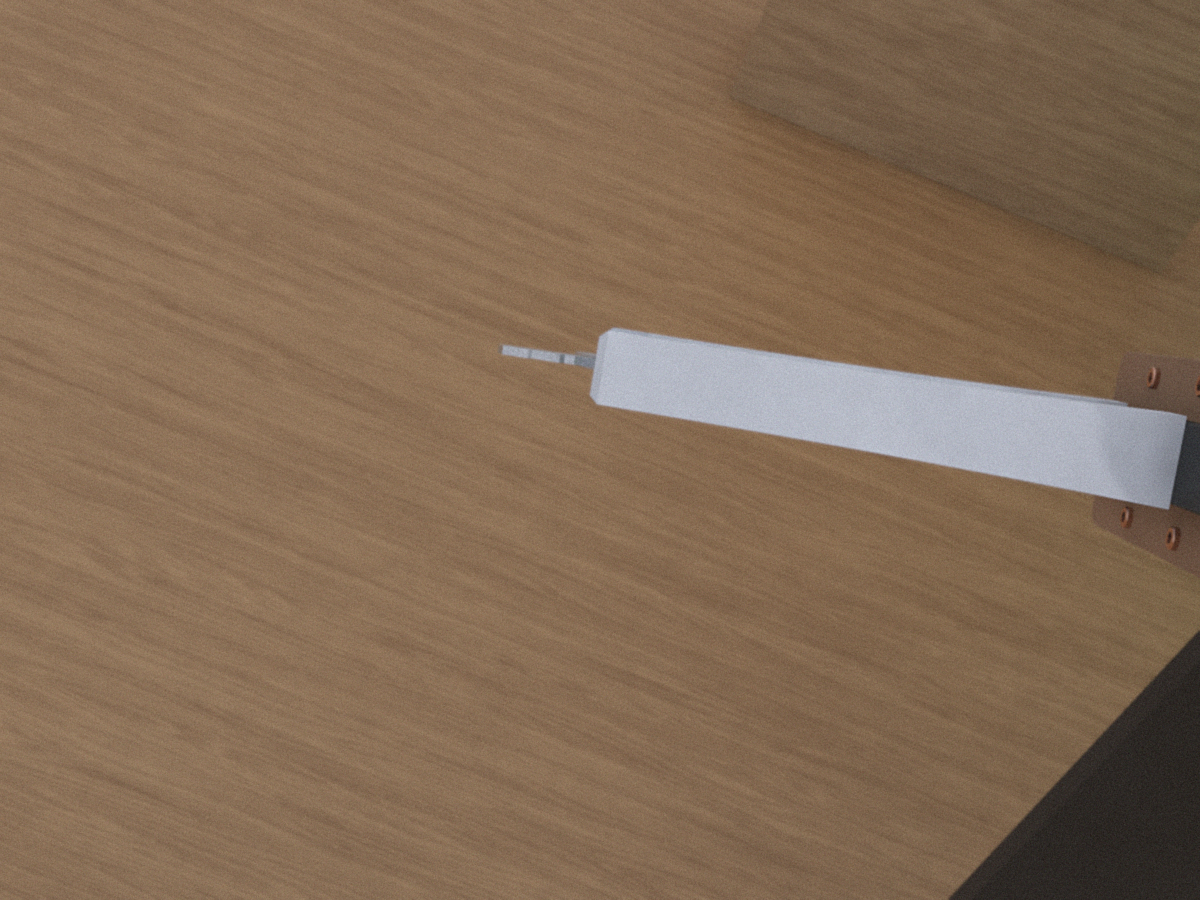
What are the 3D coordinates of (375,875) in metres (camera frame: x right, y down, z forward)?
(-0.195, 0.370, 1.459)

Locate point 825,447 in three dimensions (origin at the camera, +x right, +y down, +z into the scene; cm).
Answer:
(26.3, -0.3, 195.4)

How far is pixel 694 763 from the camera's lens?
162.2 cm

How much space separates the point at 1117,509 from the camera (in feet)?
1.280

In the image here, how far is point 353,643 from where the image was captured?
160.6 cm

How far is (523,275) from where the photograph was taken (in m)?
2.007

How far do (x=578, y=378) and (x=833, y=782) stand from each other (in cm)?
55.2

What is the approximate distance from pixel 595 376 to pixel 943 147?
2067 mm

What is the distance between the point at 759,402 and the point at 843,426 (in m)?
0.018

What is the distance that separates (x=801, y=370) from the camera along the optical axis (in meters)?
0.339

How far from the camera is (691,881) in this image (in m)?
1.538

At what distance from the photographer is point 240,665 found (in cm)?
155.8

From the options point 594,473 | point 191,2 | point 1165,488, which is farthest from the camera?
point 191,2

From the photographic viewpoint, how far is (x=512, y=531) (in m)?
1.748

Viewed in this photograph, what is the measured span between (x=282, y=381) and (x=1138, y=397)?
148.5 cm

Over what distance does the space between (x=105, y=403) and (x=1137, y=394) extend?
1.467 metres

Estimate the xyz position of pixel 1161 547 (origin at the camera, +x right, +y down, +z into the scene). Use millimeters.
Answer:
(119, 21, 354)

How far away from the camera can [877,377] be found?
33.8 centimetres

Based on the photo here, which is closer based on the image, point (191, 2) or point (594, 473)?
point (594, 473)

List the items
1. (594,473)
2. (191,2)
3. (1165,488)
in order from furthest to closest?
(191,2) → (594,473) → (1165,488)

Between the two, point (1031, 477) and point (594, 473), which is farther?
point (594, 473)

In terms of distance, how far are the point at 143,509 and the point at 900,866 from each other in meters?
0.812
